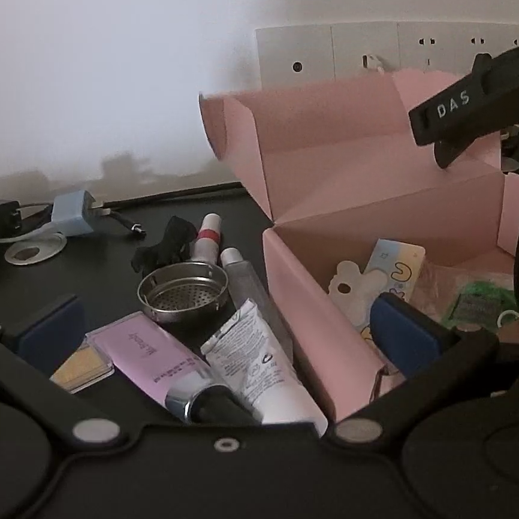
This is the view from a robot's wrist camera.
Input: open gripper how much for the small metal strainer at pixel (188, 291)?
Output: about 53 mm
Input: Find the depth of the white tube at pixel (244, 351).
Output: about 198 mm
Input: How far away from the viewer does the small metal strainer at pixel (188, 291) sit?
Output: about 269 mm
